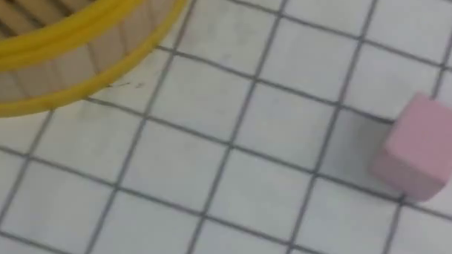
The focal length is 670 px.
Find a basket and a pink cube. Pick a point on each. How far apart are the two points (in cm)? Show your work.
Basket: at (0, 44), depth ≈ 29.4 cm
Pink cube: at (422, 150), depth ≈ 32.1 cm
Offset in the image plane ≈ 19.7 cm
Depth offset = 32.1 - 29.4 = 2.7 cm
Distance = √(offset in the image plane² + depth offset²) = √(19.7² + 2.7²) = 19.9 cm
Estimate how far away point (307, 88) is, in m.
0.364
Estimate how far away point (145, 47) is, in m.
0.356
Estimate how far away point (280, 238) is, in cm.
34.3
